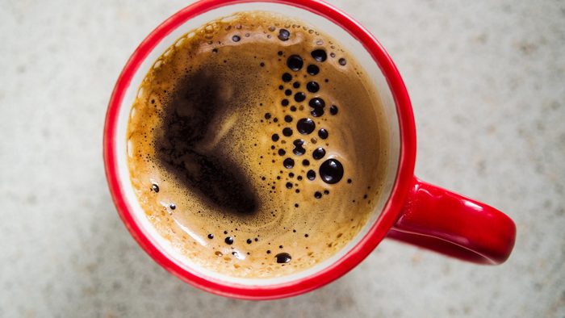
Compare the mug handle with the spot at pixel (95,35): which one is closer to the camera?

The mug handle

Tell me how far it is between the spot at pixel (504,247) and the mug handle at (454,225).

17 millimeters

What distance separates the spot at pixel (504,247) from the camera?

220 millimeters

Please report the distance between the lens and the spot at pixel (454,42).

268 millimeters

